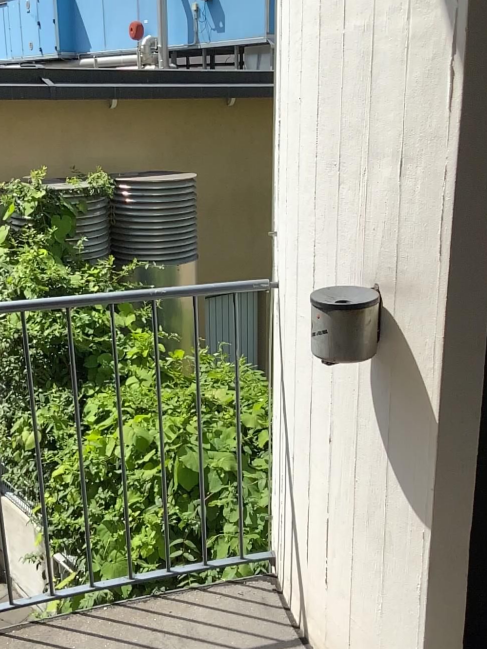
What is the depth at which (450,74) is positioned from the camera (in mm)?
1567

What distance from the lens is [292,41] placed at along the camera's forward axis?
2084mm

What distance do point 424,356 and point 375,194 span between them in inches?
14.7

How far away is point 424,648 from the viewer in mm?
1916

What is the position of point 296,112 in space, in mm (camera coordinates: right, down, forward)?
(138, -549, 2081)

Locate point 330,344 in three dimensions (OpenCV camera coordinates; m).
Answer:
(0.19, 0.05, 1.79)

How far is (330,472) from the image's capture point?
2.13 meters

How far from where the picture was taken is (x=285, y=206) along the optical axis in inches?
86.2

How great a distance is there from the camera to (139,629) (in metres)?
2.42

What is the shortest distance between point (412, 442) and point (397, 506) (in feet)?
0.56

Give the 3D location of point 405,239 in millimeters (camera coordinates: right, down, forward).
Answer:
(347, -181, 1718)

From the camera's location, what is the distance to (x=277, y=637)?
2.38m

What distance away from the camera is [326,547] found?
86.1 inches

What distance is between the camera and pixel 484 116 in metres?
1.60
